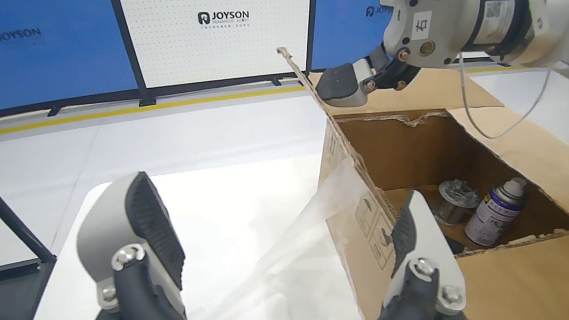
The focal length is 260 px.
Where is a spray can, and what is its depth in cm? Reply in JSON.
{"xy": [496, 212], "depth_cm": 33.0}
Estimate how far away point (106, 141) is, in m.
1.713
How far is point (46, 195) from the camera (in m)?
1.321
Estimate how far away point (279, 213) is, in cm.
43.1
